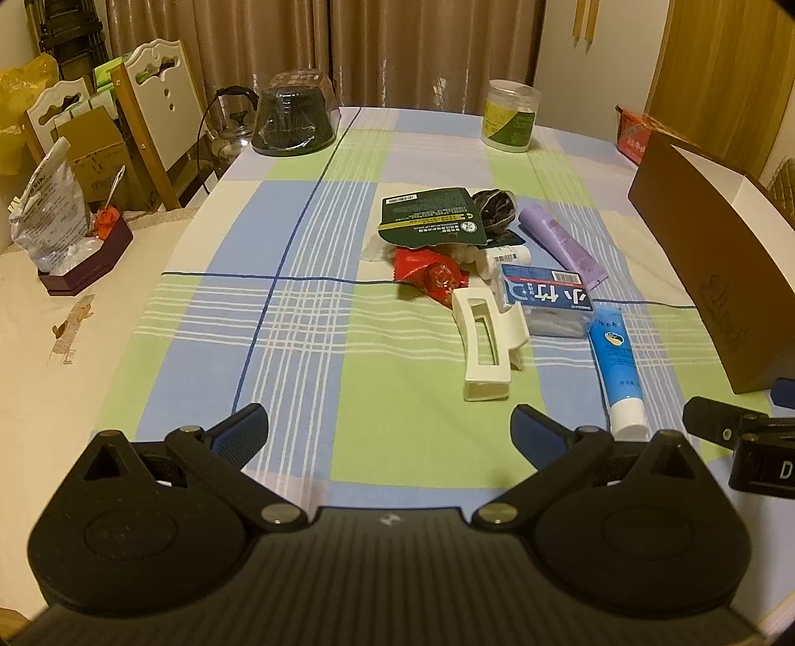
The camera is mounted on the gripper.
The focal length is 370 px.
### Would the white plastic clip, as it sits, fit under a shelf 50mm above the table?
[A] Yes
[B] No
A

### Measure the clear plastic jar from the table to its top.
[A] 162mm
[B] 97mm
B

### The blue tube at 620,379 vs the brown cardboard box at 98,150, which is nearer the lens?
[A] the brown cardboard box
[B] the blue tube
B

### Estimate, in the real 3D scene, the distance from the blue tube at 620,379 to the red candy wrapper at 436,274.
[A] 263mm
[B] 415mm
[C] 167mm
C

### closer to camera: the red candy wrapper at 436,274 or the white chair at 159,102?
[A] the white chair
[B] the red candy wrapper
B

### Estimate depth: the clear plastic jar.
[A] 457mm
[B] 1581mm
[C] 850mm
A

